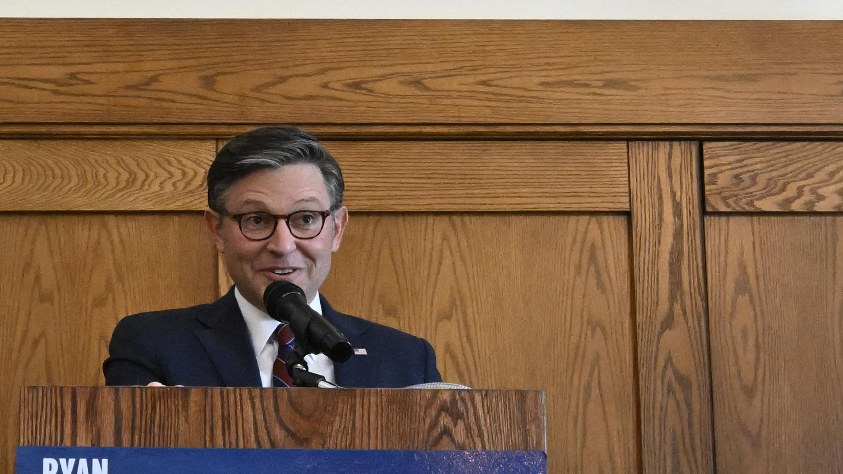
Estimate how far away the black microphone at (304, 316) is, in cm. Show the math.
Edge pixels: (272, 281), (346, 361)
Real size across the view ≈ 12.3 cm
Size in the image = √((346 - 272)² + (361 - 281)²) = 109 px
Focal length ≈ 1980 px
Distance = focal length · real size / size in the image = 1980 · 12.3 / 109 = 223.4 cm
